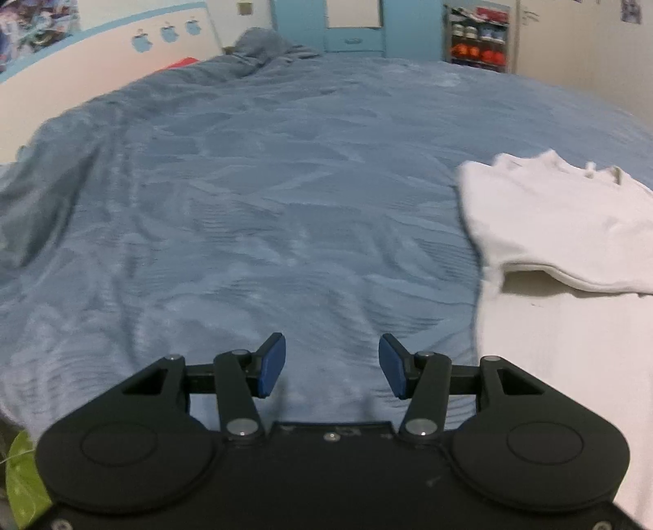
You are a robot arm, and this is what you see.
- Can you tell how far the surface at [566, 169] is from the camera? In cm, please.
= 28.4
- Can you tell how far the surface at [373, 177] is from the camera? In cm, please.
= 34.6
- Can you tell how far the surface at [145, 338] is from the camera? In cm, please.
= 18.9
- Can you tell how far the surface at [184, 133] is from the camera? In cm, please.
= 51.4
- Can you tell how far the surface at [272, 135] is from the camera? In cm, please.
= 45.7
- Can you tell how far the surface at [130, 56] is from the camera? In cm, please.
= 69.4
